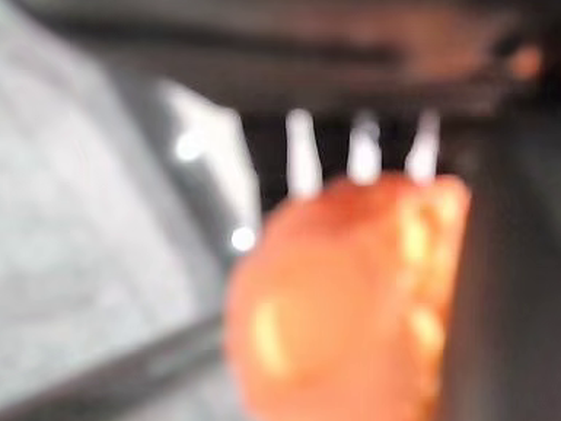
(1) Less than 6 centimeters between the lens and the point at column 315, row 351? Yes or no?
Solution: no
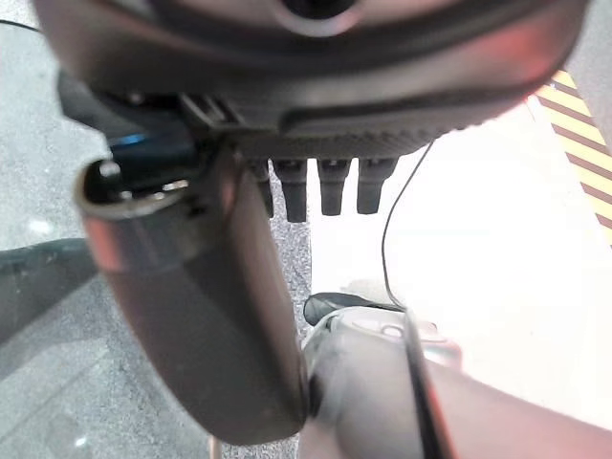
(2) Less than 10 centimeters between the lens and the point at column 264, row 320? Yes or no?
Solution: yes
